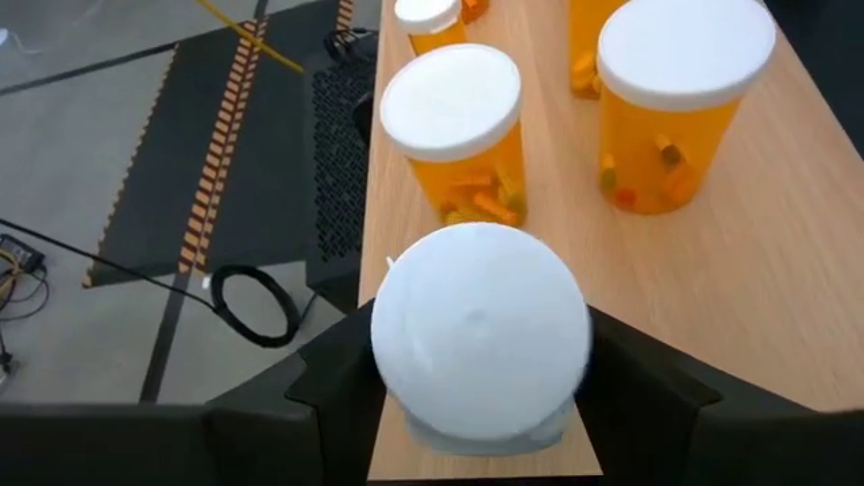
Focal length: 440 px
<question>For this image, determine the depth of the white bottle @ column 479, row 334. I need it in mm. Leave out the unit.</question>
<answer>73</answer>
